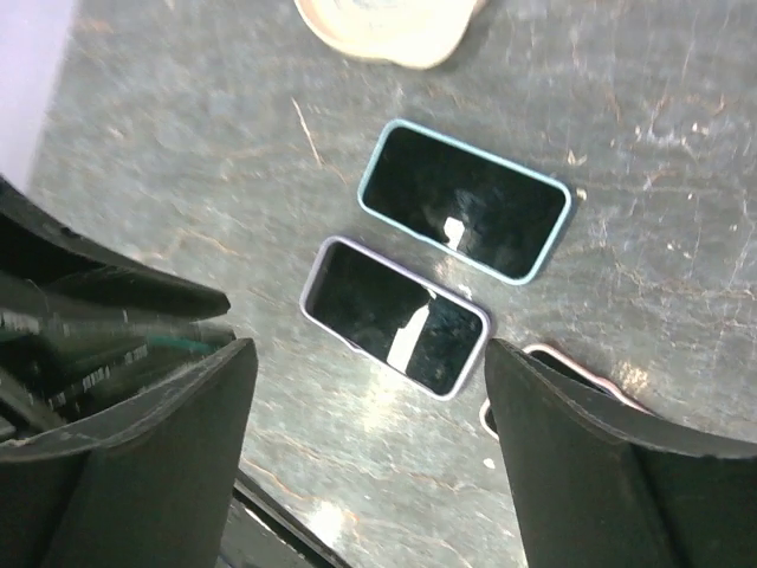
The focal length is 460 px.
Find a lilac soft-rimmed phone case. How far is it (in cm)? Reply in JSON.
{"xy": [319, 269], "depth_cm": 39.1}
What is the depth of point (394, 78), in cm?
37.0
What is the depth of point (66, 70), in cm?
54.9
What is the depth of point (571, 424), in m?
0.09
